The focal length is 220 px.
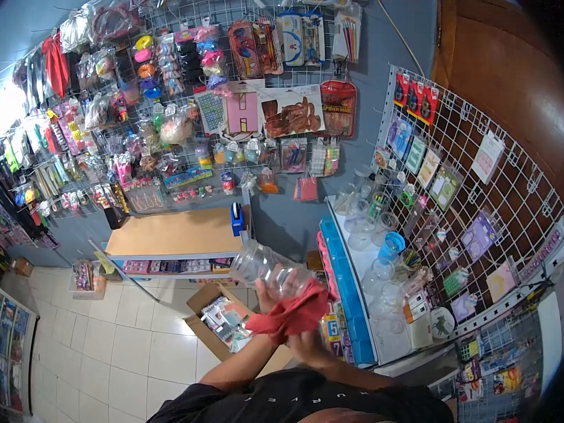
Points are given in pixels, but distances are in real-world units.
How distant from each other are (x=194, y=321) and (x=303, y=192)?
81.7cm

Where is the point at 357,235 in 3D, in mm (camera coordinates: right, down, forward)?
(346, 105, 946)

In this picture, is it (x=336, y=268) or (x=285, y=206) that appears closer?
(x=336, y=268)

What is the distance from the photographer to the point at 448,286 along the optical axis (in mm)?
583

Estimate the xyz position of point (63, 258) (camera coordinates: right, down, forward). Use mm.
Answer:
(-2176, 475, 1304)

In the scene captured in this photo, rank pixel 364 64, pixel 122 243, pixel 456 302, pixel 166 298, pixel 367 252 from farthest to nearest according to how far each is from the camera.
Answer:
pixel 166 298
pixel 122 243
pixel 367 252
pixel 364 64
pixel 456 302

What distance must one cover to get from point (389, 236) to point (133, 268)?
1.419 meters

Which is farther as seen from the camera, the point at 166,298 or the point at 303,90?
the point at 166,298

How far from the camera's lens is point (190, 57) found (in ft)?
1.888

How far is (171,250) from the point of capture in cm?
112.7

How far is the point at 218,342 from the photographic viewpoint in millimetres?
809

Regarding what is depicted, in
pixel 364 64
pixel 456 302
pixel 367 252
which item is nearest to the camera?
pixel 456 302

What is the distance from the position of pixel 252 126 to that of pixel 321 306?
72.9cm

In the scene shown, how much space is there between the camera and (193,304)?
0.884 metres

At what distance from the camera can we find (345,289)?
3.141ft

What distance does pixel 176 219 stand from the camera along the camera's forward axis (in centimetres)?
110.2

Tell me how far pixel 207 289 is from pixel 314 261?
2.933 feet

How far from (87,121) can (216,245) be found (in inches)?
36.65

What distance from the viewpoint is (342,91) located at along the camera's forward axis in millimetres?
753

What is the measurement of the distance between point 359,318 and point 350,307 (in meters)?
0.071

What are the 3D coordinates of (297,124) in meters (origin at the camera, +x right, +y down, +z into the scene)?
(0.071, -0.357, 0.845)

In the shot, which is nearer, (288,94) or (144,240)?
(288,94)

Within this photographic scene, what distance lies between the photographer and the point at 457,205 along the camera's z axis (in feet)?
1.868
